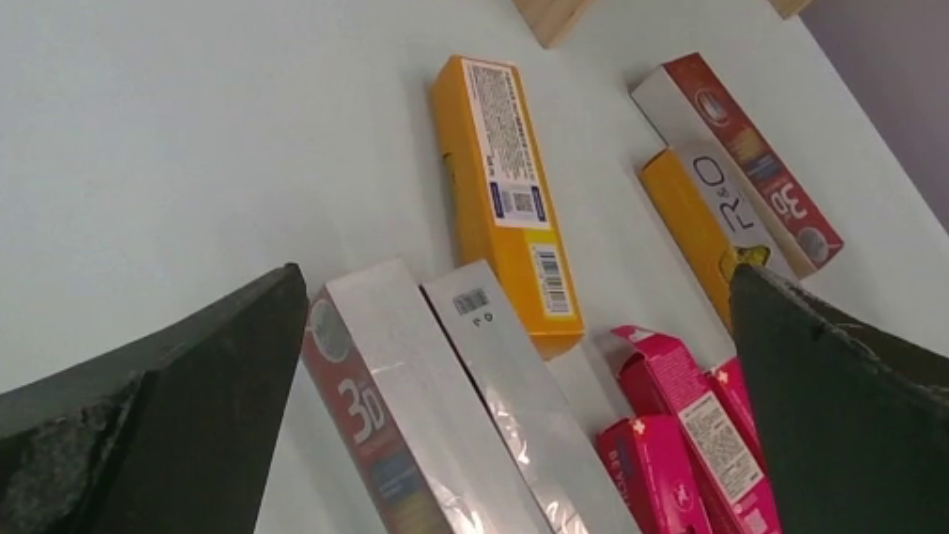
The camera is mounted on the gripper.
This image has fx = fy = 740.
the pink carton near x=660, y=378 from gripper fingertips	288 millimetres
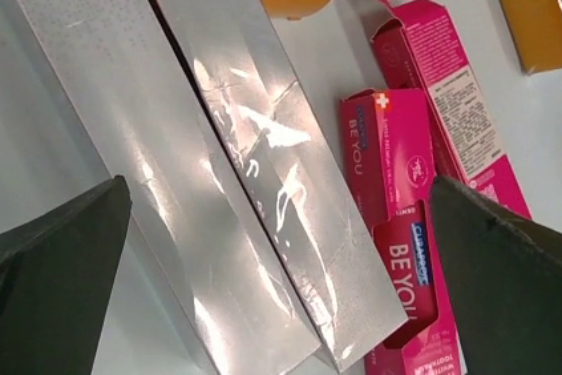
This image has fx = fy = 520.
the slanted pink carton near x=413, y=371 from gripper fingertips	158 millimetres
